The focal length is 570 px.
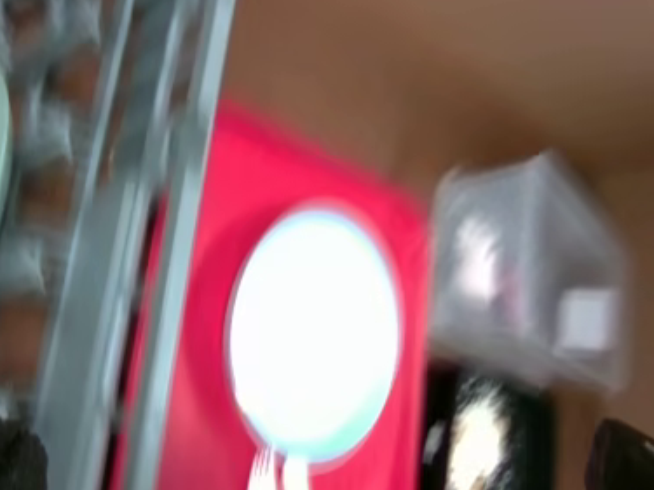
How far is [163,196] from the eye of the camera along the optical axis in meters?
0.257

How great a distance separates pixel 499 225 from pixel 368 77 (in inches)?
7.73

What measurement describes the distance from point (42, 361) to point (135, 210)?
0.091 meters

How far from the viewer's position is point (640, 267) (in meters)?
0.973

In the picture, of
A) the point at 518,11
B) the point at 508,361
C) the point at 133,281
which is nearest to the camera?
the point at 133,281

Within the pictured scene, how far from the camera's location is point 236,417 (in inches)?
14.68

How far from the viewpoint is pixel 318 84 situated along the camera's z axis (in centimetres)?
46.4

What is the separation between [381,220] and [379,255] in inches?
1.42

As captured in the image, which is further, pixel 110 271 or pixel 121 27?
pixel 121 27

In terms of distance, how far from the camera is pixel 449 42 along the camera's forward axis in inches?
24.94

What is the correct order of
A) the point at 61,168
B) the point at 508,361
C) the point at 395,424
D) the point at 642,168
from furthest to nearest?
the point at 642,168 → the point at 508,361 → the point at 395,424 → the point at 61,168

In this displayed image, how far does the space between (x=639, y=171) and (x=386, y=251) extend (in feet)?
2.273

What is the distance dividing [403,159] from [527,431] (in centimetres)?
39.2

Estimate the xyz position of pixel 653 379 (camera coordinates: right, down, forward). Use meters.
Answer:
(0.533, 0.219, 0.926)

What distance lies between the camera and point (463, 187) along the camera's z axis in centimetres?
60.4

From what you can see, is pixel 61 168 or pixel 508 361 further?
pixel 508 361

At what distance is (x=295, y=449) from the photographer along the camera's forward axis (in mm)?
404

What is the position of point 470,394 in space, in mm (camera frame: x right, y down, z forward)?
(152, 160, 604)

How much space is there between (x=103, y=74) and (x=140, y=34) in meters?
0.031

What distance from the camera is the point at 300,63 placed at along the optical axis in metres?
0.450

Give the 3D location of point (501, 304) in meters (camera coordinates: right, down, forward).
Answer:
(0.169, 0.058, 0.552)

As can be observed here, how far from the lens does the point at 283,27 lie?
1.442 ft
